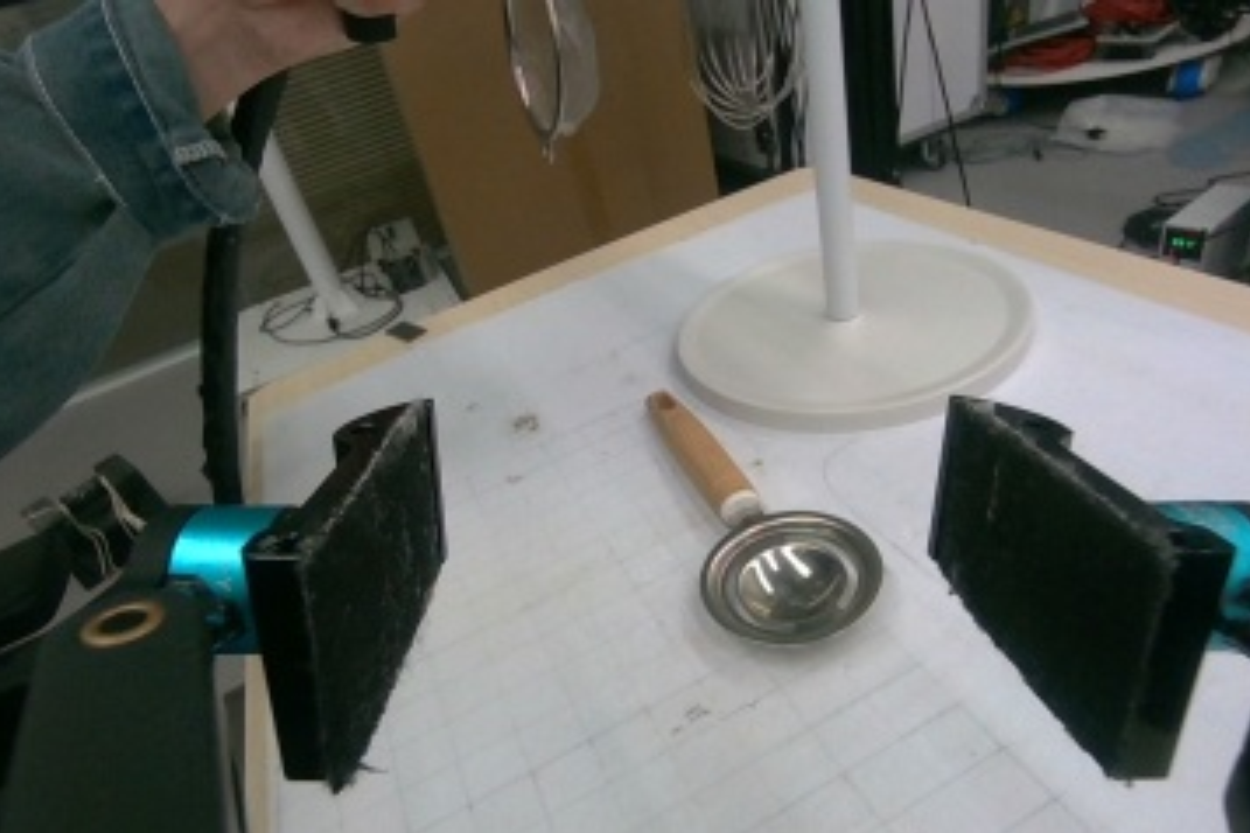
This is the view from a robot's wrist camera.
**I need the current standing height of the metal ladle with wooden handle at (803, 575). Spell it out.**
two centimetres

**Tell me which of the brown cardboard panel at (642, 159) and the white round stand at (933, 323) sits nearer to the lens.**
the white round stand

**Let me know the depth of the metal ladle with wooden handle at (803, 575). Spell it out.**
thirty-one centimetres

